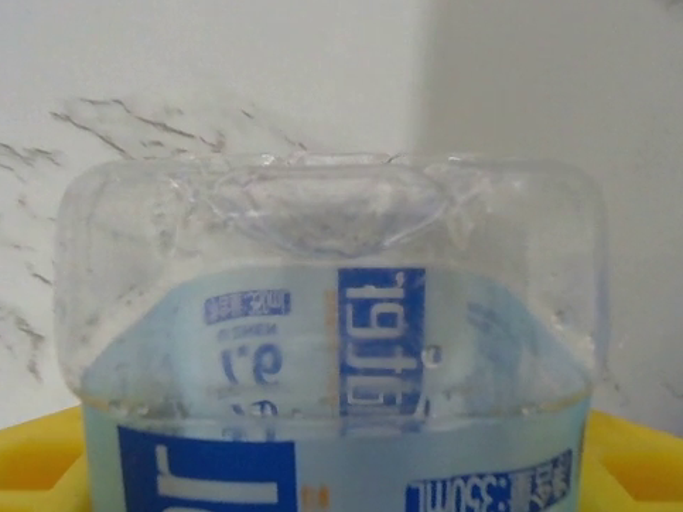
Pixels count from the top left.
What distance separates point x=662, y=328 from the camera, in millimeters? 133 mm
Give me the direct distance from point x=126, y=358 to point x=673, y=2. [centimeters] 13.5 cm
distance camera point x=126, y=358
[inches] 2.4 in
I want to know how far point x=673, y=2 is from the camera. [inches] 4.9 in
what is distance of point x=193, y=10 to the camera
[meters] 0.119 m
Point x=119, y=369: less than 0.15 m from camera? yes
